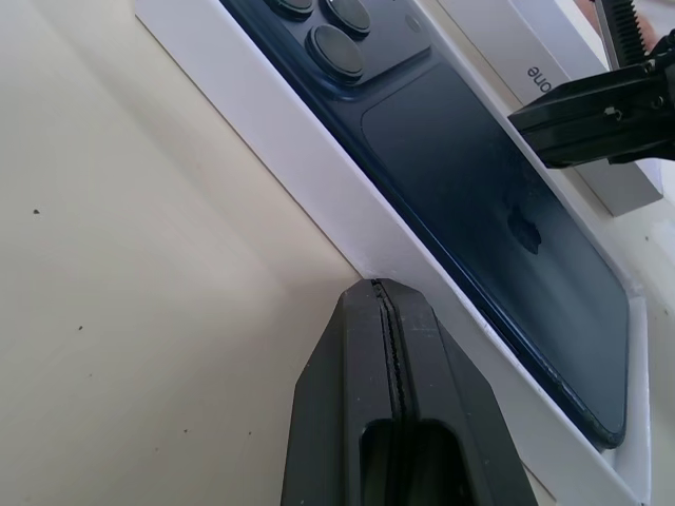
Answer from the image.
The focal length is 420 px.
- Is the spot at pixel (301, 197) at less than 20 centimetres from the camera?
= yes
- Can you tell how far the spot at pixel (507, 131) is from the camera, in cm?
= 15.4
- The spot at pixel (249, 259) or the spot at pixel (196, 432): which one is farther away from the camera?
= spot at pixel (249, 259)
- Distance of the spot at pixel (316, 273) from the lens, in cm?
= 10.4
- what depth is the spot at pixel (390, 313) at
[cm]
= 7.6
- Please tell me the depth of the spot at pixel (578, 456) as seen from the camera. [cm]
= 9.2
